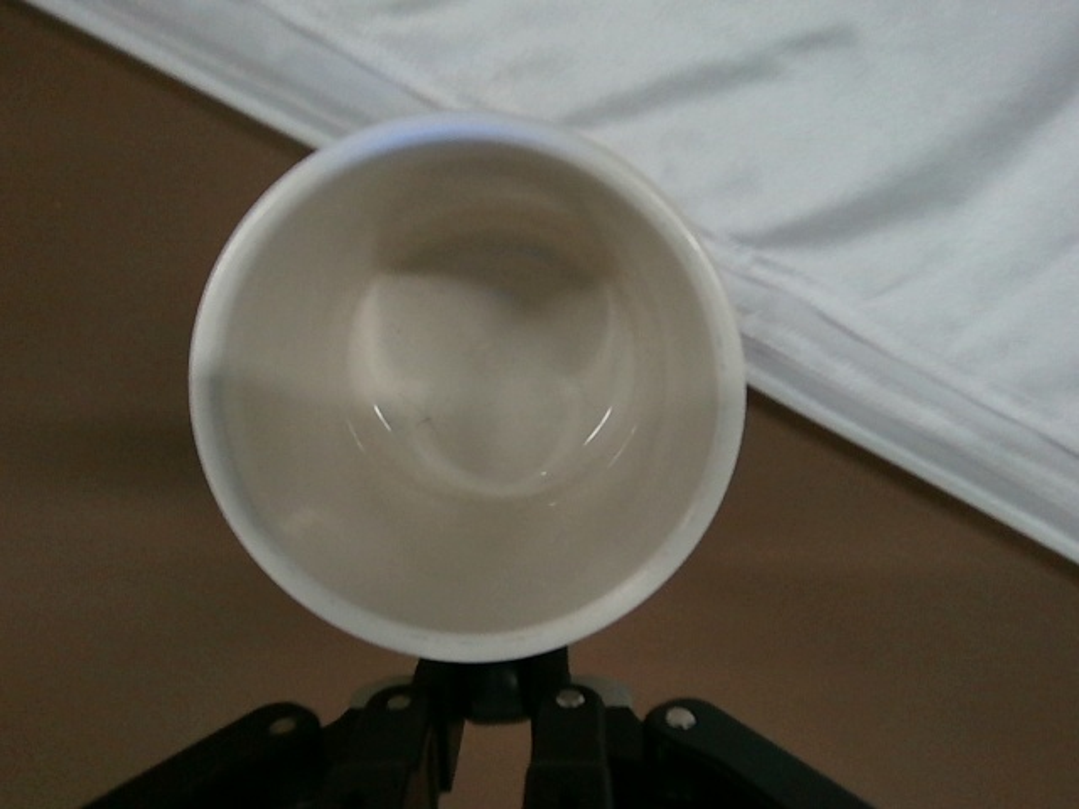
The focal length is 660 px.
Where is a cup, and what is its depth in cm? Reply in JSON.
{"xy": [469, 375], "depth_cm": 19.1}
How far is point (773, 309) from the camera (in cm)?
26.5
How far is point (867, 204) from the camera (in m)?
0.258
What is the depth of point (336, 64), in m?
0.248
